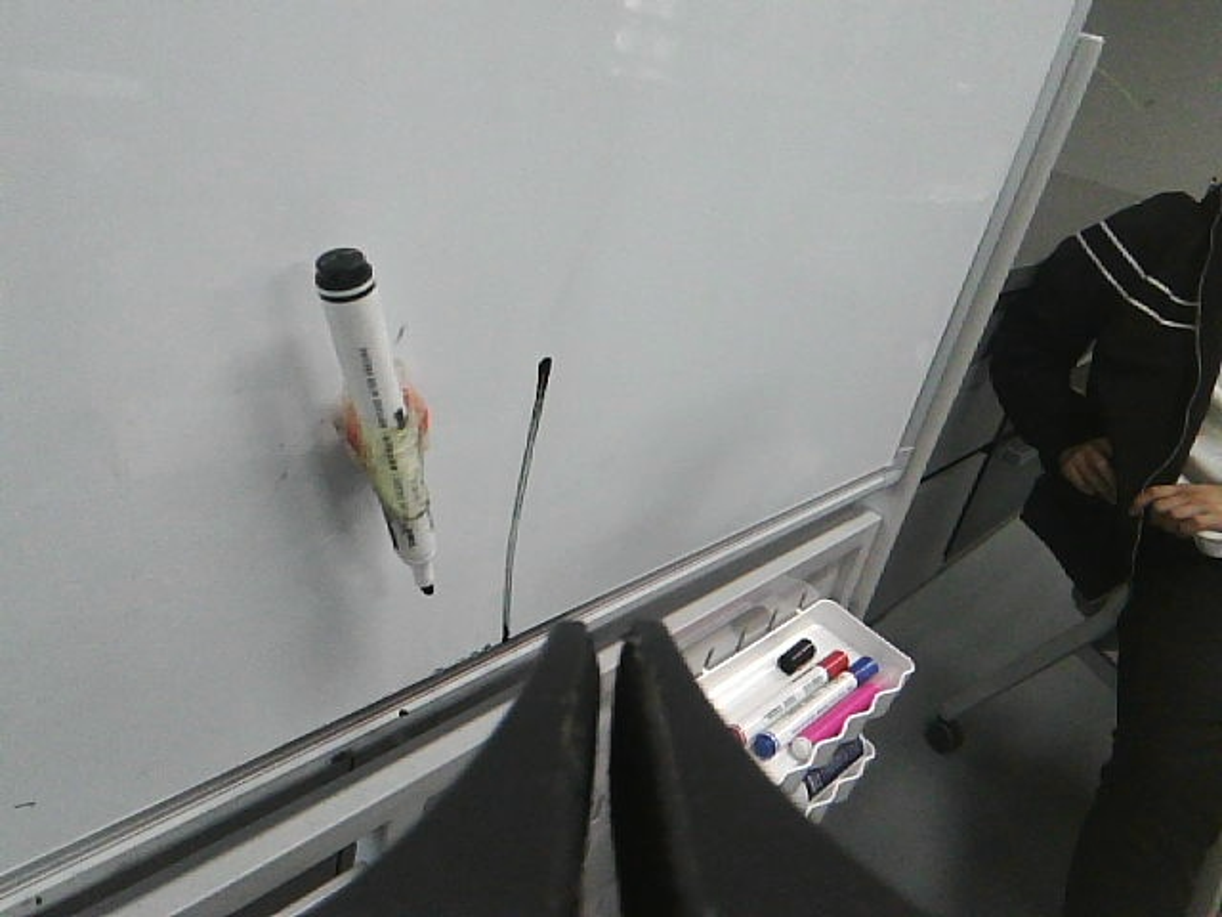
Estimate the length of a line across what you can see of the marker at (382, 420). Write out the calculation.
True size: about 1.5 cm
Edges: (360, 427), (410, 413)
Size in the image = sqrt((410 - 360)^2 + (427 - 413)^2) = 52 px
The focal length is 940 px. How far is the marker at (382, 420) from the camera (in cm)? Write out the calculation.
Depth = focal length * true size / size in the image = 940 * 1.5 / 52 = 27.1 cm
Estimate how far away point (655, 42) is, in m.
0.32
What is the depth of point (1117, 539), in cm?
147.0
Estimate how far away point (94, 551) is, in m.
0.25
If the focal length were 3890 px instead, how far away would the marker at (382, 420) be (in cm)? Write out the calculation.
Depth = focal length * true size / size in the image = 3890 * 1.5 / 52 = 112.2 cm
